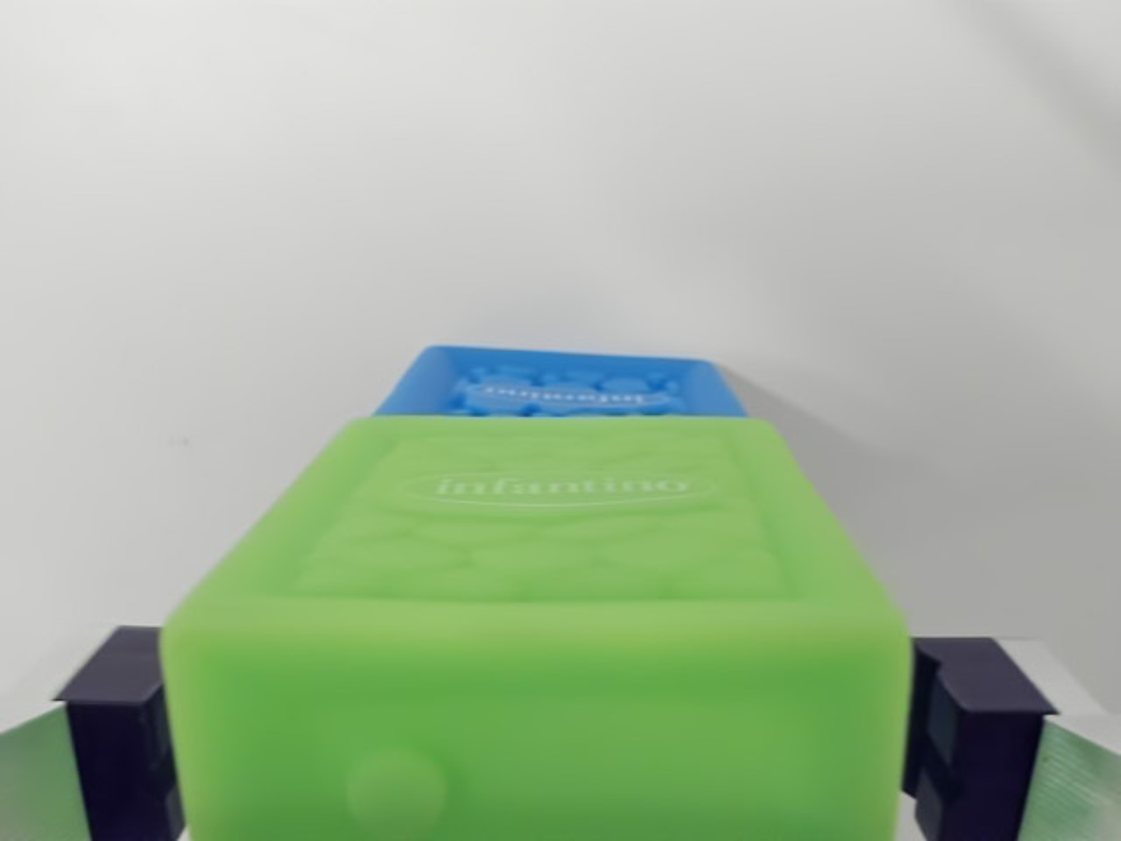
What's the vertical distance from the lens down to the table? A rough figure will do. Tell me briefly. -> The lens's height over the table is 16 centimetres.
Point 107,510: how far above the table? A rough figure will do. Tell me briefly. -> Relative to the table, the height of point 107,510 is 0 centimetres.
